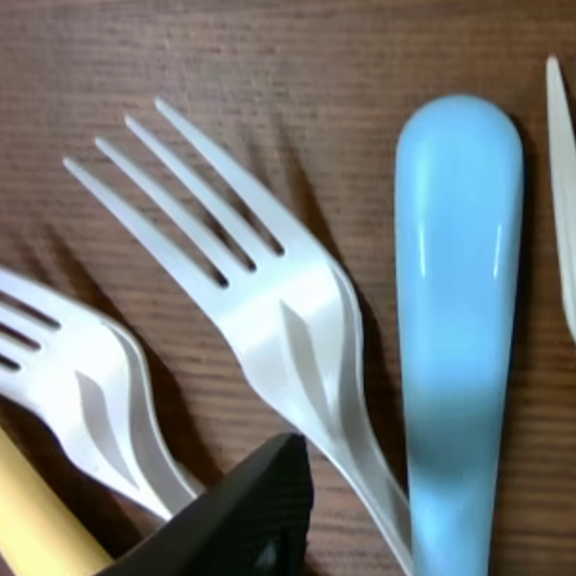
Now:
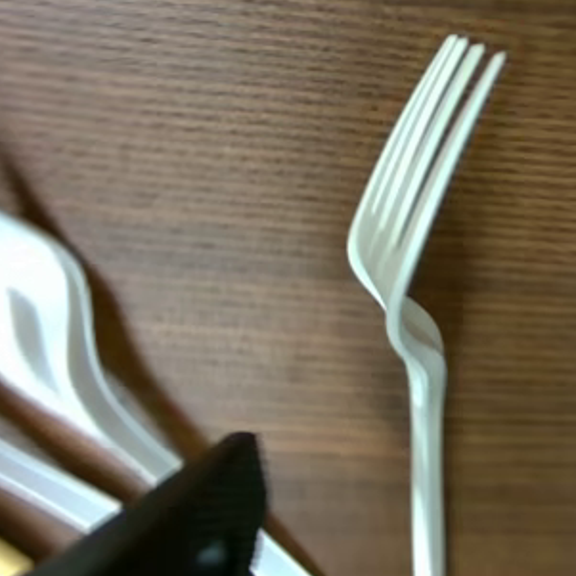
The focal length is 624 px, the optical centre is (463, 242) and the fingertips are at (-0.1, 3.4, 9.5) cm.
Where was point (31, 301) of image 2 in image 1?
[304, 319]
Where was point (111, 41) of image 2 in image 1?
[353, 79]
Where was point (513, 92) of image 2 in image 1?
out of view
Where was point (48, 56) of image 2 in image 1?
[304, 97]
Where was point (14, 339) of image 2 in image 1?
[289, 358]
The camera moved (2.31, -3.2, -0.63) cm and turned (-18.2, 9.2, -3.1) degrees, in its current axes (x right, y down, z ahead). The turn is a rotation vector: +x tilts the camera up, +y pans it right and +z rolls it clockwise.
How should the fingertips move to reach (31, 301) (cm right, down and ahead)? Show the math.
Same point in image 1: (304, 319)
Lens distortion: small
With the camera's turn undone = (304, 319) rotated by (18.2, -9.2, 3.1) degrees = (189, 105)
Parallax in y = 105 − 301 = -196 px
Pixels from centre = 105 − 242 = -137 px
Depth = (focal length × move down − pixels from centre × move ahead) ÷ parallax = (624 × (-3.2) − (-137) × (-0.63)) ÷ (-196) = (-1996.8 − 86.31) ÷ (-196) = -2083.11 ÷ (-196) = 10.6 cm
Right of the camera = (x − centre x) × depth ÷ focal length = (31 − 463) × 10.6 ÷ 624 = -7.3 cm
Down from the camera = (y − centre y) × depth ÷ focal length = (301 − 242) × 10.6 ÷ 624 = 1.0 cm
From the fingertips = (right, down, depth) − fingertips = (-7.3, 1.0, 10.6) − (-0.1, 3.4, 9.5) = (-7.2, -2.4, 1.1) cm
Between the fingers? no
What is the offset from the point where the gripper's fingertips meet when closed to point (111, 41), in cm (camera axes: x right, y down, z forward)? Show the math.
Same point in image 1: (353, 79)
Lens distortion: small
With the camera's turn undone = (353, 79) rotated by (18.2, -9.2, 3.1) degrees = (235, -186)
Parallax in y = -186 − 41 = -227 px
Pixels from centre = -186 − 242 = -428 px
Depth = (focal length × move down − pixels from centre × move ahead) ÷ parallax = (624 × (-3.2) − (-428) × (-0.63)) ÷ (-227) = (-1996.8 − 269.64) ÷ (-227) = -2266.44 ÷ (-227) = 10.0 cm
Right of the camera = (x − centre x) × depth ÷ focal length = (111 − 463) × 10.0 ÷ 624 = -5.6 cm
Down from the camera = (y − centre y) × depth ÷ focal length = (41 − 242) × 10.0 ÷ 624 = -3.2 cm
From the fingertips = (right, down, depth) − fingertips = (-5.6, -3.2, 10.0) − (-0.1, 3.4, 9.5) = (-5.5, -6.6, 0.5) cm
Between the fingers? no
